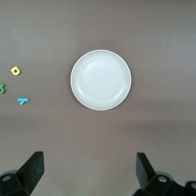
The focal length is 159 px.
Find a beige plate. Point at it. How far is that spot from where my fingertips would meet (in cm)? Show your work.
Where the fingertips would meet: at (91, 156), depth ≈ 16.4 cm
Beige plate: at (101, 80), depth ≈ 53.6 cm
Ahead = object depth − fingertip depth = 53.6 − 16.4 = 37.2 cm
Right of the fingertips ≈ 0.9 cm
Down from the fingertips ≈ -12.2 cm
Distance = √(ahead² + right² + down²) = √(37.2² + 0.9² + (-12.2)²) = 39.2 cm
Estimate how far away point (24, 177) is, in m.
0.11
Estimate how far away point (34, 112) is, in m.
0.56
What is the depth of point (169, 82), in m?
0.54
